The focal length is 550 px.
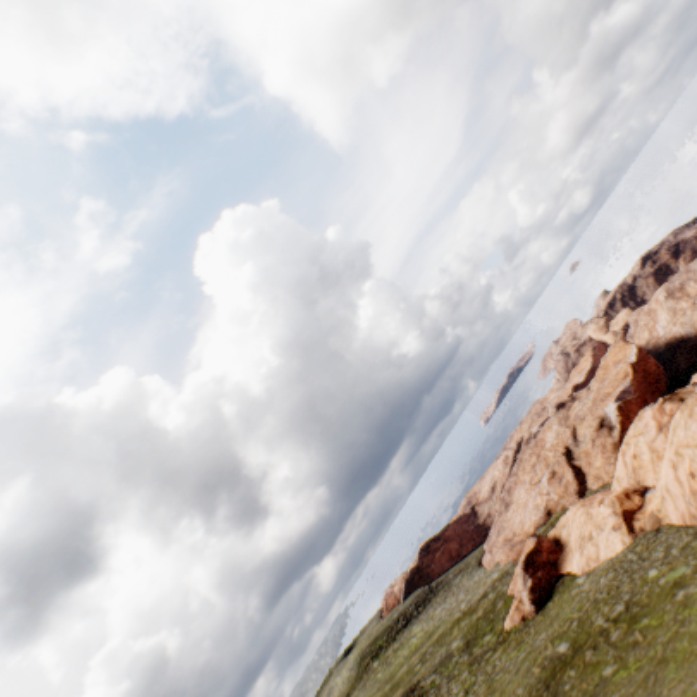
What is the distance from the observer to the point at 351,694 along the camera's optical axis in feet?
249

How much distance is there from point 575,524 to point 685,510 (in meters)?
18.1

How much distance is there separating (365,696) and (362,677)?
10798mm

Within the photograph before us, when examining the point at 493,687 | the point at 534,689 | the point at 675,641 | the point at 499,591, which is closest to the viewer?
the point at 675,641

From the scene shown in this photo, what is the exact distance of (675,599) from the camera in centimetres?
2812

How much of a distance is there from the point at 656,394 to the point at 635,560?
141 feet

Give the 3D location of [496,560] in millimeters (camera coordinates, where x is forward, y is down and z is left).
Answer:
(72363, 27679, -20147)

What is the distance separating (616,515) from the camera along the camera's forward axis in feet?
140

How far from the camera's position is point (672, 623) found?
26.3 m

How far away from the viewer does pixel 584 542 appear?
152ft

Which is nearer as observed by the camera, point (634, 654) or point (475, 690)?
point (634, 654)

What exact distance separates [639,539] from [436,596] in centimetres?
4709

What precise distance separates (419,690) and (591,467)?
33220 millimetres

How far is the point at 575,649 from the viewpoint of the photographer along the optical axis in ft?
105

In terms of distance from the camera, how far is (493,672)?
138ft

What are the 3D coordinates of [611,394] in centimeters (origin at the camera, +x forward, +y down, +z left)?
(6864, 604, -3496)

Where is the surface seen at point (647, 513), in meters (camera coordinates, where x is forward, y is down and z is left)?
(40.76, 12.75, -23.45)

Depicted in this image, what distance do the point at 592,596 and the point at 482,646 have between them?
1583cm

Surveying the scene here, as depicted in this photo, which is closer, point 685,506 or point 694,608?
point 694,608

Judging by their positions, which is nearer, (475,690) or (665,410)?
(475,690)

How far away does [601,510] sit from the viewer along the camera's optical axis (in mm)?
44915

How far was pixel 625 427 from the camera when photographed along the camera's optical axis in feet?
203

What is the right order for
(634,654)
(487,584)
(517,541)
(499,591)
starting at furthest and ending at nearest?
(517,541) > (487,584) > (499,591) > (634,654)
